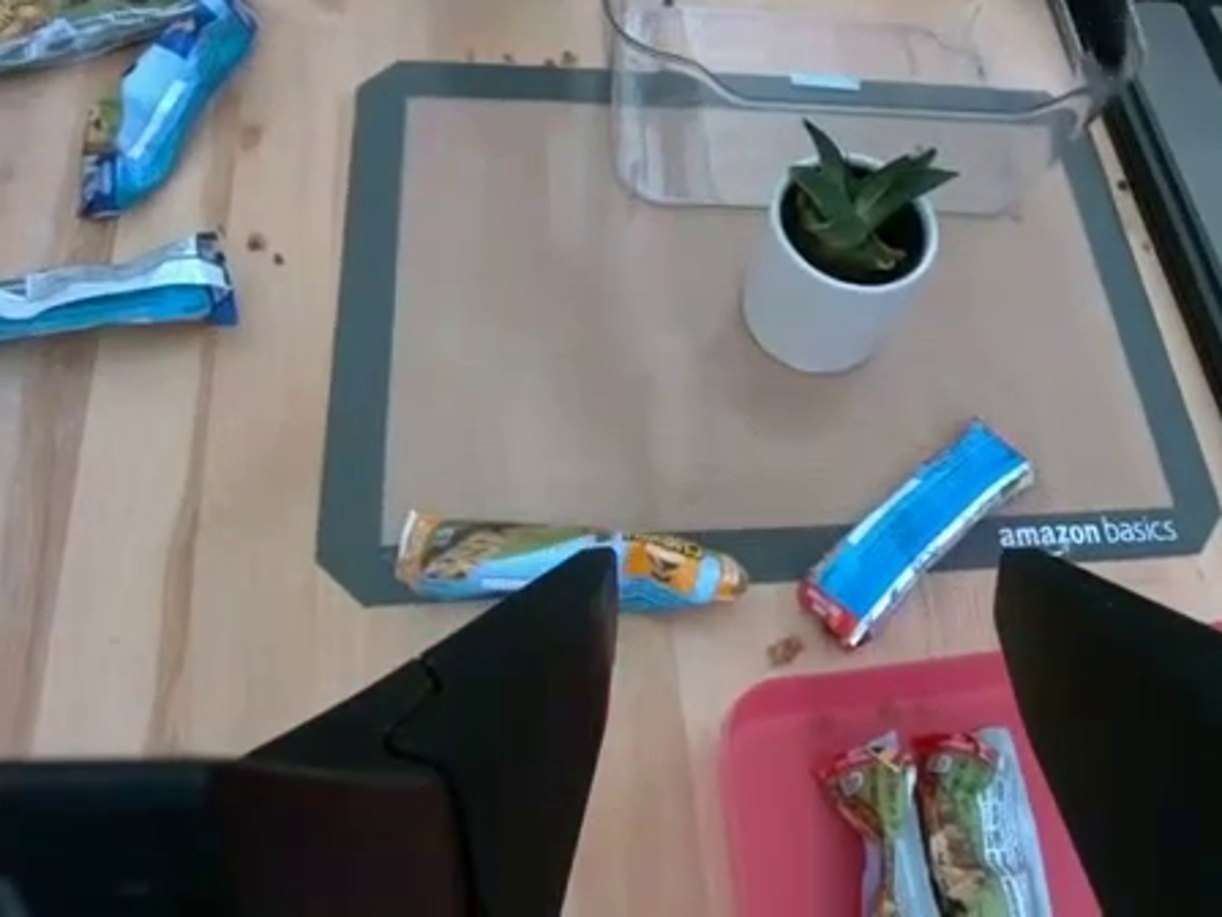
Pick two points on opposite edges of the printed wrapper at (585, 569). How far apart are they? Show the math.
Physical size ≈ 13.7 cm
Opposite edges: (399, 553), (744, 584)
Size in pixels = √((744 − 399)² + (584 − 553)²) = 346 px
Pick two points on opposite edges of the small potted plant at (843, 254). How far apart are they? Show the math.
Physical size ≈ 9.8 cm
Opposite edges: (807, 369), (874, 161)
Size in pixels = √((874 − 807)² + (369 − 161)²) = 219 px
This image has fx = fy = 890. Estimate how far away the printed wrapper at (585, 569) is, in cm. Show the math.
Depth = focal length × physical size ÷ size in pixels = 890 × 13.7 ÷ 346 = 35.2 cm
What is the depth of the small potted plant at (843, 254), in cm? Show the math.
Depth = focal length × physical size ÷ size in pixels = 890 × 9.8 ÷ 219 = 39.8 cm
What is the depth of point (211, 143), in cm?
43.0
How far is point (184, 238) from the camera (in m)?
0.381
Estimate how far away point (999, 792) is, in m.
0.342
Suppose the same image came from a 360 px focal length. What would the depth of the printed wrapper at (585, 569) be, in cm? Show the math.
Depth = focal length × physical size ÷ size in pixels = 360 × 13.7 ÷ 346 = 14.3 cm
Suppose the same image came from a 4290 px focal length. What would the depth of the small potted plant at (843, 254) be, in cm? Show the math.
Depth = focal length × physical size ÷ size in pixels = 4290 × 9.8 ÷ 219 = 192.0 cm
